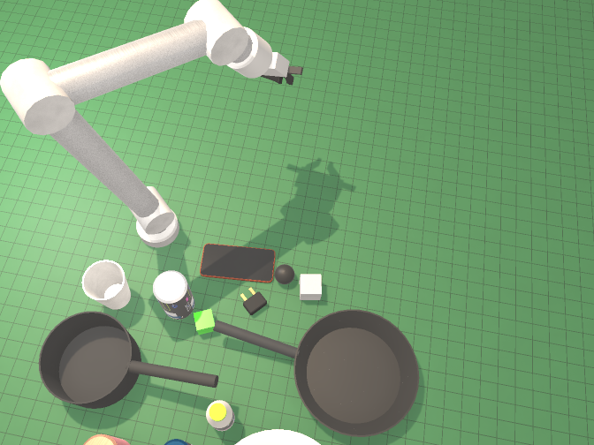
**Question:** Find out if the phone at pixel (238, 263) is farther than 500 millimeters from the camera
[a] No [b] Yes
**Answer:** [b] Yes

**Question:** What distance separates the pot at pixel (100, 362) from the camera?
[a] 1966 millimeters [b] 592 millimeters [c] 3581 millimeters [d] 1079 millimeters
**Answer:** [d] 1079 millimeters

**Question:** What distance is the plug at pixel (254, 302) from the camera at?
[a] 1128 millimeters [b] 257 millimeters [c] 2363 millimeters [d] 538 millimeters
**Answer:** [a] 1128 millimeters

